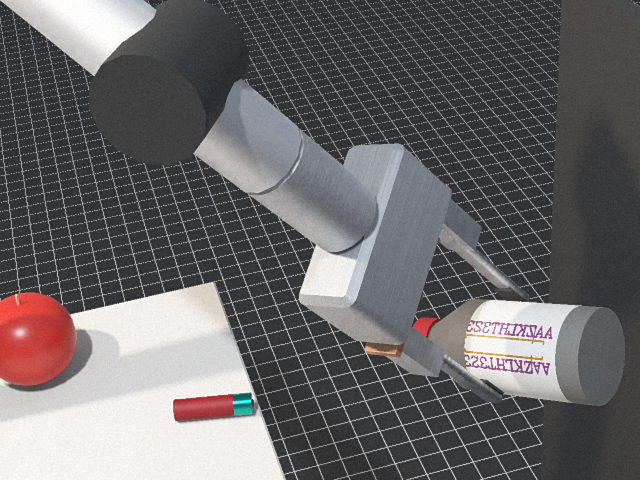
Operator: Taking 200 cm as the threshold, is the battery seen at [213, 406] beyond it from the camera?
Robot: No.
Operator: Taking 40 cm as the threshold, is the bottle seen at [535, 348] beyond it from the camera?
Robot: Yes.
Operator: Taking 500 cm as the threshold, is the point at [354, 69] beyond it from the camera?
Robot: No.
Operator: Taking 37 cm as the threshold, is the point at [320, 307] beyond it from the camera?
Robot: Yes.
